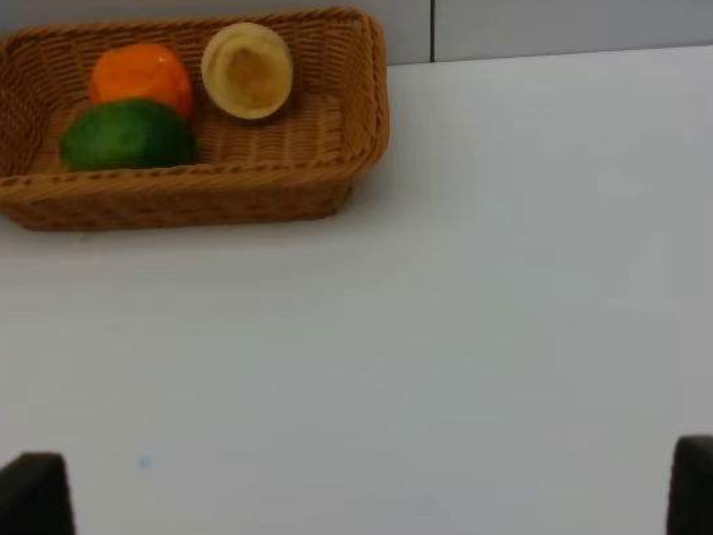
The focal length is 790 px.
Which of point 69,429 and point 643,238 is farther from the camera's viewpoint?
point 643,238

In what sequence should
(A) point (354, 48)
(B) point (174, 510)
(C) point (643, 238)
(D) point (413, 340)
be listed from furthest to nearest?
(A) point (354, 48) > (C) point (643, 238) > (D) point (413, 340) > (B) point (174, 510)

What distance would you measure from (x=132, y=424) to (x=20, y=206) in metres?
0.17

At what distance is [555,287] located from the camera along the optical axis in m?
0.48

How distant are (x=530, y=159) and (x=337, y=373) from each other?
9.11 inches

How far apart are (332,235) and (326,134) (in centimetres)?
10.0

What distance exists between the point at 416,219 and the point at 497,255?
62 mm

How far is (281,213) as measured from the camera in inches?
20.80

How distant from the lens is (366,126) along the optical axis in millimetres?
512

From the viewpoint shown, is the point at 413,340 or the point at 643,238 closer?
the point at 413,340

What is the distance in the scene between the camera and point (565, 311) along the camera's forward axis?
1.540 ft

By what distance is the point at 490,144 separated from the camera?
58.9 centimetres

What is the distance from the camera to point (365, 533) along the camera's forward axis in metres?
0.38

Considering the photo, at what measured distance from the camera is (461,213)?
53.7 centimetres

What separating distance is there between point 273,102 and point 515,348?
0.26 metres

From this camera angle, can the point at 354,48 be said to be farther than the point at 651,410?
Yes

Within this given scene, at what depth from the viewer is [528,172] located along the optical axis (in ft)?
1.85

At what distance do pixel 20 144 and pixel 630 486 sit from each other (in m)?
0.46

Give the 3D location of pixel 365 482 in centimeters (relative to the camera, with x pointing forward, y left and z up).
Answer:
(39.6, -0.4, -10.7)

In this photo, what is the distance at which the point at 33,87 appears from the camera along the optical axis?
0.61 meters

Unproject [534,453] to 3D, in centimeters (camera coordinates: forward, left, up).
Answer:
(40.2, -8.9, -9.4)

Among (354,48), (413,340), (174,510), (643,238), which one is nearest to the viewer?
(174,510)

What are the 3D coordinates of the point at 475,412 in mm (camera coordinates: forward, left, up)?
(421, -63, -77)
